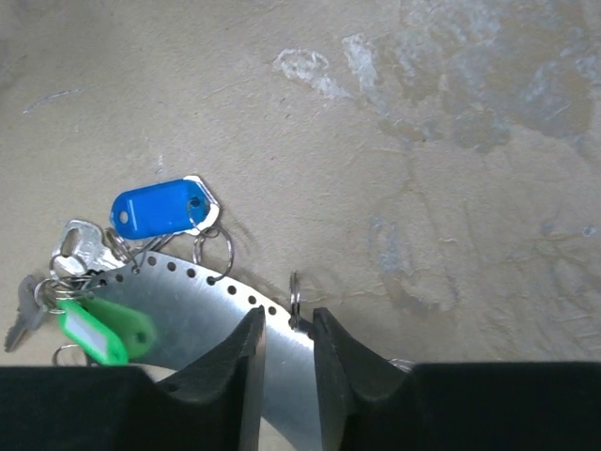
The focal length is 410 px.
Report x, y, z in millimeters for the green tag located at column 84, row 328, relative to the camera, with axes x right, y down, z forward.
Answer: (-96, 44, 184)
